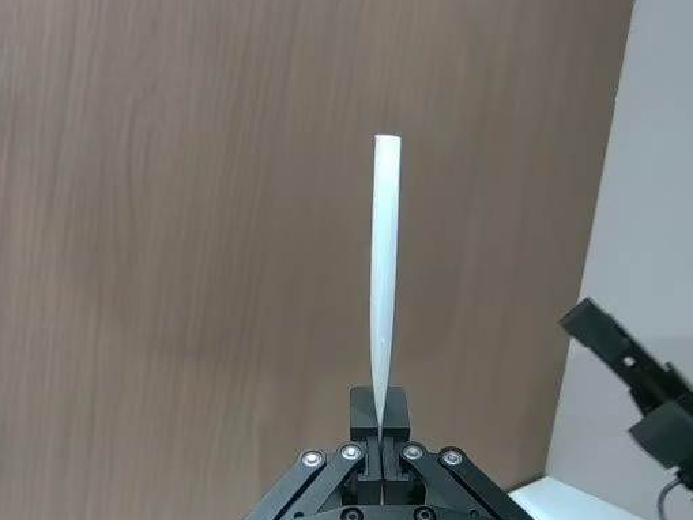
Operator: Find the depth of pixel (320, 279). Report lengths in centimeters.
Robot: 43.5
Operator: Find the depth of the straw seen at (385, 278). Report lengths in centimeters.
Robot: 16.1
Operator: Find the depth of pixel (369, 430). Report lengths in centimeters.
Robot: 16.0
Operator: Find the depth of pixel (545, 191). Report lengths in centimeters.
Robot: 64.8
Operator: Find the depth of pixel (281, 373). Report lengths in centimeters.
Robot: 41.9
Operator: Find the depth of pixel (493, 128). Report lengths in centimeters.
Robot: 55.7
